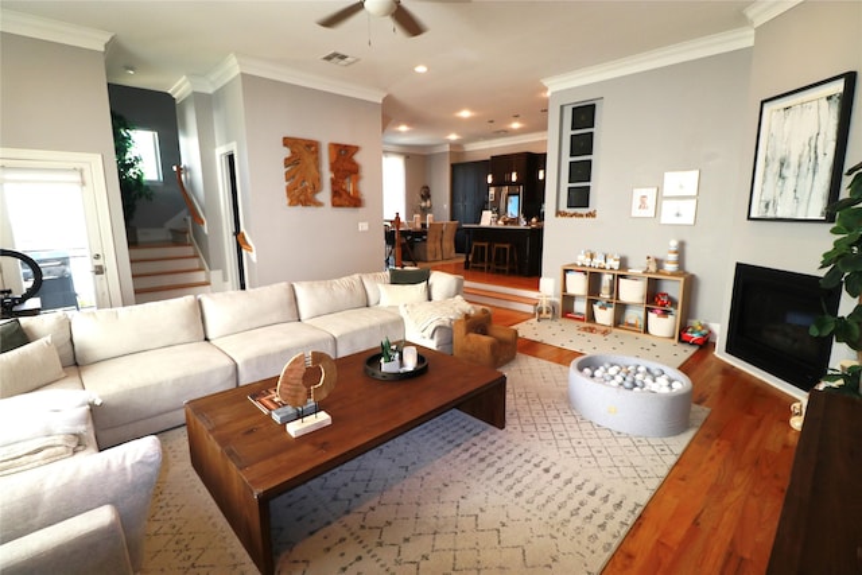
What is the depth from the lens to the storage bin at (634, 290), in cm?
455.7
